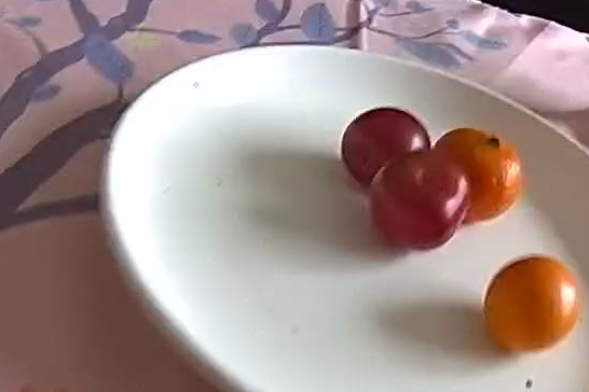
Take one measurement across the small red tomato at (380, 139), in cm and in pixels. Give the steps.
Actual size ~ 3.8 cm
Edge pixels: (344, 163), (415, 117)
Size in pixels = sqrt((415 - 344)**2 + (163 - 117)**2) = 85 px
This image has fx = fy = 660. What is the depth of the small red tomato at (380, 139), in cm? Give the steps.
Distance from the camera = focal length * actual size / size in pixels = 660 * 3.8 / 85 = 29.5 cm
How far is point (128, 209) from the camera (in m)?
0.22
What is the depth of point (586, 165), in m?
0.32
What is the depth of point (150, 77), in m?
0.34
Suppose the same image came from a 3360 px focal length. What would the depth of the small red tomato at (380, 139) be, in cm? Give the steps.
Distance from the camera = focal length * actual size / size in pixels = 3360 * 3.8 / 85 = 150.2 cm
